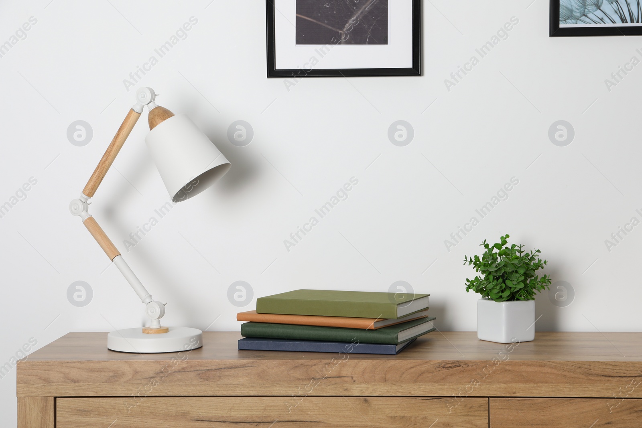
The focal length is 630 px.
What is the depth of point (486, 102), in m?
1.126
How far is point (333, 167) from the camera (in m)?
1.135
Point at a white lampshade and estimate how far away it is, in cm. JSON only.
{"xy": [185, 157], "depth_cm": 93.4}
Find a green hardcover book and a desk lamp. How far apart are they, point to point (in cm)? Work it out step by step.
Green hardcover book: at (341, 332), depth ≈ 91.0 cm
Desk lamp: at (181, 183), depth ≈ 92.7 cm
Gap in the image plane ≈ 32.1 cm
Depth gap = 92.7 − 91.0 = 1.7 cm
Straight-line distance = √(gap in the image plane² + depth gap²) = √(32.1² + 1.7²) = 32.1 cm
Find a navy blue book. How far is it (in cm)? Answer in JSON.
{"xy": [318, 346], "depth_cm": 91.0}
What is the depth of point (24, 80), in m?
1.145
